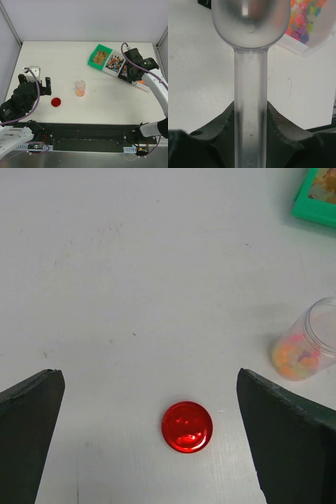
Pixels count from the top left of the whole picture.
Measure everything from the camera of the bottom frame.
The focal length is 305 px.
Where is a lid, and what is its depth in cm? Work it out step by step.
Pixel: (187, 426)
Edge pixels: (187, 401), (187, 453)
Size in the image = 453 - 401 = 52 px
Actual size: about 6.3 cm
Distance = focal length * actual size / size in the image = 305 * 6.3 / 52 = 37.0 cm
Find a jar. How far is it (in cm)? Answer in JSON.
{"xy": [320, 339], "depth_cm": 30.5}
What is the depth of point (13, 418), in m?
0.098
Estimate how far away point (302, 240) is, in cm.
48.4
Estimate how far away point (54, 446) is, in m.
0.393
